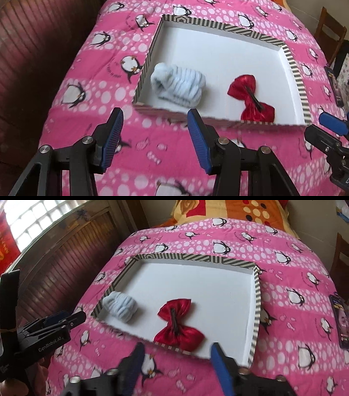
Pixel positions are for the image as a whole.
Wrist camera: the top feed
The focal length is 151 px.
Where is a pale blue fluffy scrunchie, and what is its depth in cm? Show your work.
Pixel: (178, 85)
Endpoints: (151, 75), (202, 92)
Span in the image = sqrt((202 - 151)**2 + (92 - 75)**2) = 54 px
Real span ~ 7.9 cm
Depth = focal length * real span / span in the image = 151 * 7.9 / 54 = 22.1 cm
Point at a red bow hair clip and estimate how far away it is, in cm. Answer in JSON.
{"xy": [251, 97], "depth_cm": 21.3}
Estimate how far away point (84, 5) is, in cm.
47.7
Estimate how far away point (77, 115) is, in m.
0.22
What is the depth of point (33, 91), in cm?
29.4
